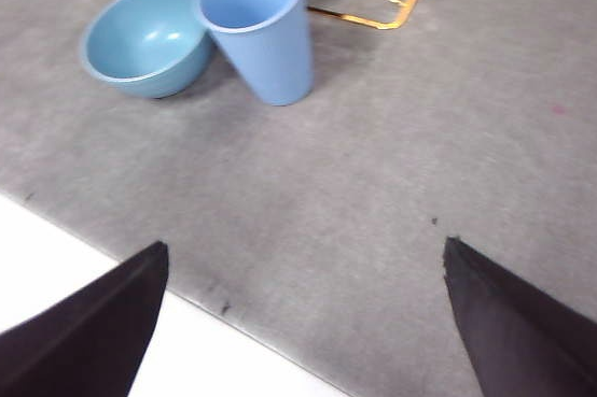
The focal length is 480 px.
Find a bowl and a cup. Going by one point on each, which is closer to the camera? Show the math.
Bowl: at (148, 46), depth ≈ 48.9 cm
Cup: at (250, 1), depth ≈ 39.5 cm
Compare the depths: 39.5 < 48.9
Closer: cup
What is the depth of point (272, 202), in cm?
38.2
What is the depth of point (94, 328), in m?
0.087
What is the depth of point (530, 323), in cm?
8.3
